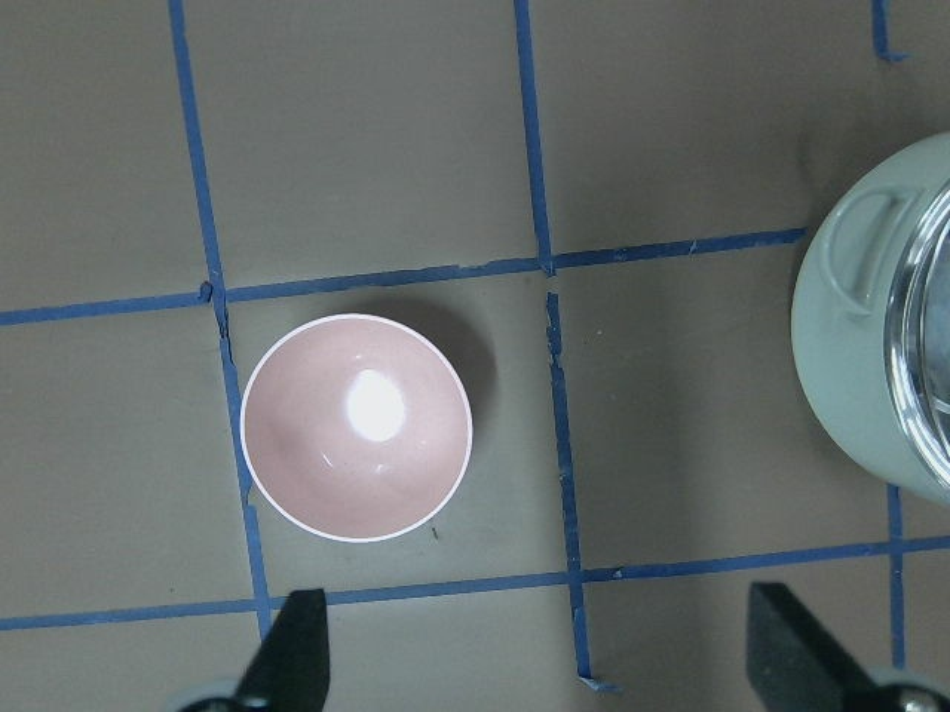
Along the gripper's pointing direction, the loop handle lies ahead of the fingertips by 25.2 cm.
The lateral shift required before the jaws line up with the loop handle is 20.8 cm right.
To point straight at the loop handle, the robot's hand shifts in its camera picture up.
